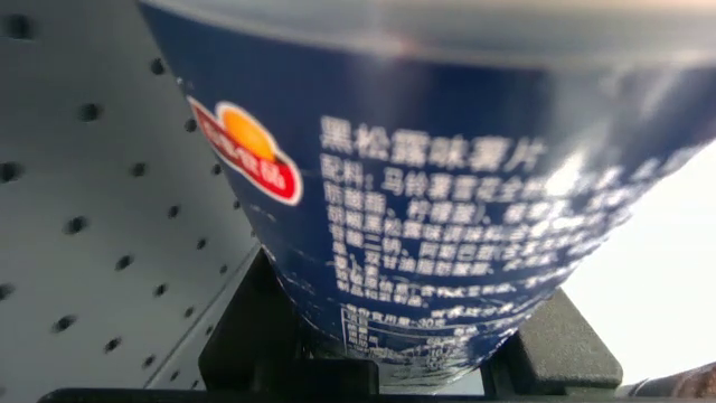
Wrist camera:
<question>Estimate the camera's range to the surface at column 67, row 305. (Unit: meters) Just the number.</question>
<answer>0.112</answer>
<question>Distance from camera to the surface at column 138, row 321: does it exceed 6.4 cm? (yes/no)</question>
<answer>Yes.</answer>
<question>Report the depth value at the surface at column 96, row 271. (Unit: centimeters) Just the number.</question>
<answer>11.6</answer>
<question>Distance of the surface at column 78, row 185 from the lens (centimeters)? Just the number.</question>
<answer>10.2</answer>
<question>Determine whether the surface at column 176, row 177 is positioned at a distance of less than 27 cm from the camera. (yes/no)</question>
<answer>Yes.</answer>
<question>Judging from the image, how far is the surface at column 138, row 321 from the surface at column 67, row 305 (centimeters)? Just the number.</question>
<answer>3.2</answer>
